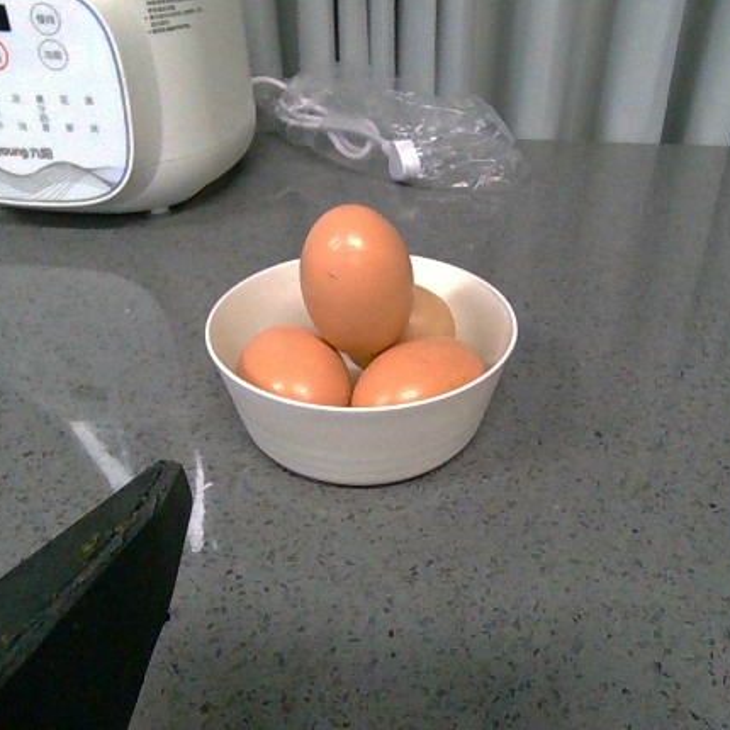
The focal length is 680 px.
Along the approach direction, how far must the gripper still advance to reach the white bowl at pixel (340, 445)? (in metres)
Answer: Close to 0.101 m.
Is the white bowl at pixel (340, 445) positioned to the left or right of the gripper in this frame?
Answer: Pretty sure it's left.
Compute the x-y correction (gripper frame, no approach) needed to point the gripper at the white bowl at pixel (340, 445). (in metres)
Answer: The gripper should go 0.027 m left and 0.077 m down.
